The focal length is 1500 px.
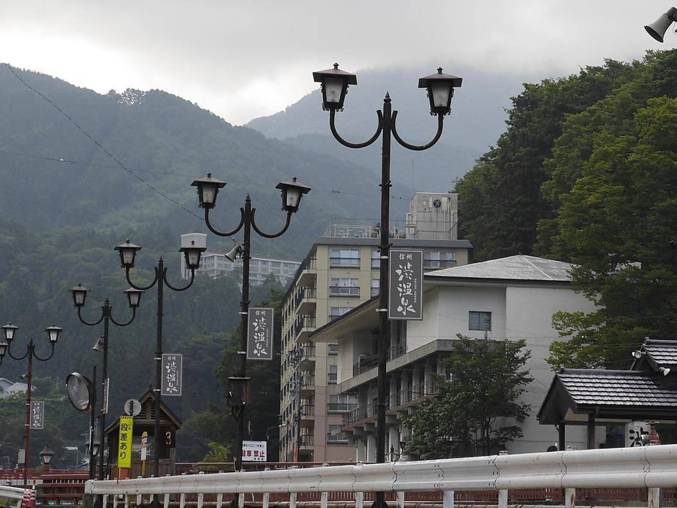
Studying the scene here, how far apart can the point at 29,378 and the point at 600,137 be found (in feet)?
103

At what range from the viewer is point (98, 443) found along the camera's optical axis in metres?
58.9

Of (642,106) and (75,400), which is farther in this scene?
(642,106)

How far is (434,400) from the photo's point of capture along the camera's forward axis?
2454 inches

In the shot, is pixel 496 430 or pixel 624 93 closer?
pixel 496 430

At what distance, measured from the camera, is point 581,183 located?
209 ft

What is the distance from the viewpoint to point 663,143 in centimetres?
6139

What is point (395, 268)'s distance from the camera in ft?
125

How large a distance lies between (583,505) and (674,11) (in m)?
5.93

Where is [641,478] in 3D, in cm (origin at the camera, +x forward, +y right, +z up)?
(1219, 246, -182)

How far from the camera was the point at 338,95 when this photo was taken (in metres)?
26.0

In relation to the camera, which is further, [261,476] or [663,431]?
[663,431]

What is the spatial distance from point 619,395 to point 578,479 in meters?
16.8

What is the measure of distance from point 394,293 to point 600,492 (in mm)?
21236

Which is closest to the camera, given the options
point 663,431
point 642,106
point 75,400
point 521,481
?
point 521,481

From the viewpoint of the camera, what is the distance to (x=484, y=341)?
62227 millimetres

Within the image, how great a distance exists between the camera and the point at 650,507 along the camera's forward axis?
1215cm

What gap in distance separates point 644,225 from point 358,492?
4252 centimetres

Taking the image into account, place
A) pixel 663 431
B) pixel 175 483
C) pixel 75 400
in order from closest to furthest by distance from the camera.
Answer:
pixel 175 483 < pixel 663 431 < pixel 75 400

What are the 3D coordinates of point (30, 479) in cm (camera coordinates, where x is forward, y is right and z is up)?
(7811, -1576, -1152)

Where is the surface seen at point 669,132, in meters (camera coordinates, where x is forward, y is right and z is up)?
(61.01, 13.62, 4.97)

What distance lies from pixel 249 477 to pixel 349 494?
237 cm

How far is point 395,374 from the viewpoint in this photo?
77922mm
